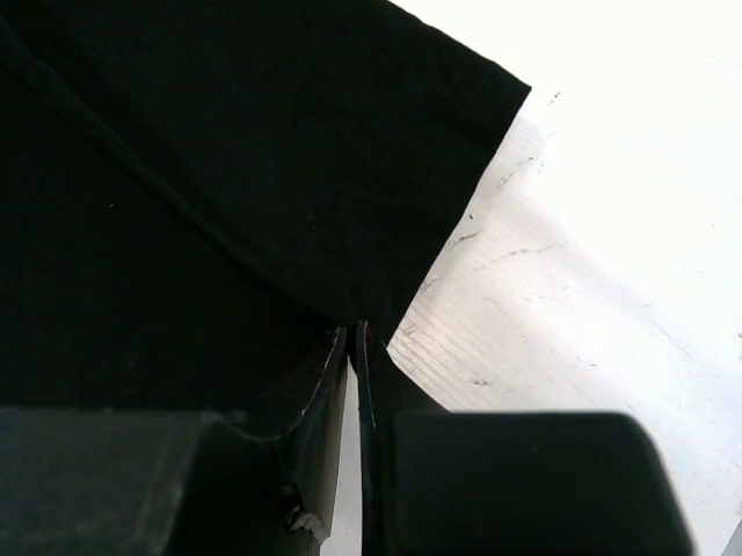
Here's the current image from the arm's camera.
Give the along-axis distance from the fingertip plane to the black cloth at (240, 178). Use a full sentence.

The gripper's remaining advance to be level with the black cloth at (240, 178) is 6.4 cm.

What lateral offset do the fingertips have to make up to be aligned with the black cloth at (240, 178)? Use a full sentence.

The sideways correction needed to align the end effector with the black cloth at (240, 178) is 4.6 cm to the left.

